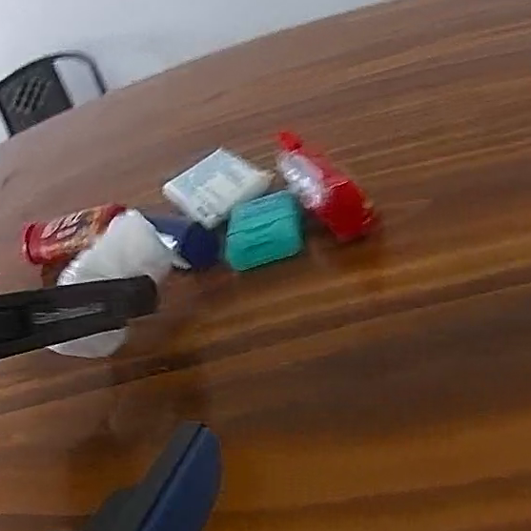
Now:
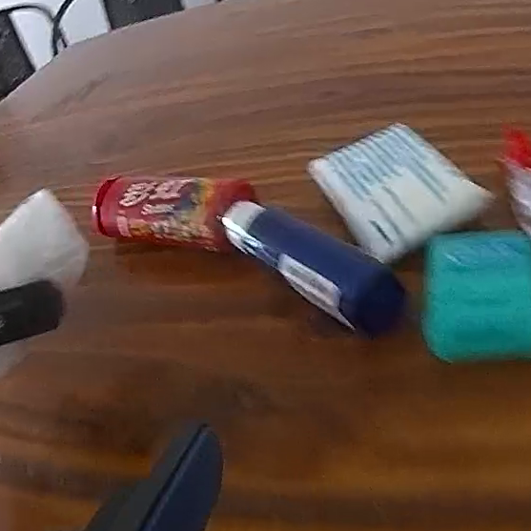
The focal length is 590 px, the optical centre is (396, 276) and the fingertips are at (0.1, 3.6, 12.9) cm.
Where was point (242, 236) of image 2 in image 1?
[119, 235]
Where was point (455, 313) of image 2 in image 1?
[240, 239]
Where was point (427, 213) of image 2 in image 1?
[230, 193]
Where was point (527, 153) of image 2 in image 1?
[294, 143]
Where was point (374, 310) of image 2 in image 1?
[197, 253]
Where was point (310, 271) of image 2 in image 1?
[158, 240]
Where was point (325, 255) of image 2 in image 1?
[165, 227]
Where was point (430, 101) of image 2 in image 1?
[252, 133]
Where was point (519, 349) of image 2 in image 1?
[280, 250]
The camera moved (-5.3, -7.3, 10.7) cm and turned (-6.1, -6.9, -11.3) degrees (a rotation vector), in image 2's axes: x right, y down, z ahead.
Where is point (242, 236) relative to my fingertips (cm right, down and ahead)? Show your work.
Match in image 1: (119, 235)
Lens distortion: too large to triangulate
Depth ≈ 22.3 cm
Right of the camera ≈ -6.0 cm
Down from the camera ≈ -1.5 cm
Offset = (right, down, depth) − fingertips = (-6.0, -1.5, 22.3) − (0.1, 3.6, 12.9) = (-6.1, -5.1, 9.4) cm
If I closed now, would that point be between the fingertips? no
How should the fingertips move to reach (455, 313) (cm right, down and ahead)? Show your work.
Match in image 1: (240, 239)
Lens distortion: small
Corrected for the turn = (240, 239) rotated by (6.1, 6.9, 11.3) degrees = (328, 154)
Shift in y = 154 − 313 = -159 px
Pixels from centre = 154 − 276 = -122 px
Depth = (focal length × move down − pixels from centre × move ahead) / shift = (590 × (-7.3) − (-122) × 10.7) / (-159) = (-4307 − (-1305.4)) / (-159) = -3001.6 / (-159) = 18.9 cm
Right of the camera = (x − centre x) × depth / focal length = (455 − 396) × 18.9 / 590 = 1.9 cm
Down from the camera = (y − centre y) × depth / focal length = (313 − 276) × 18.9 / 590 = 1.2 cm
Offset = (right, down, depth) − fingertips = (1.9, 1.2, 18.9) − (0.1, 3.6, 12.9) = (1.8, -2.4, 6.0) cm
If I closed now, would that point be between the fingertips? no
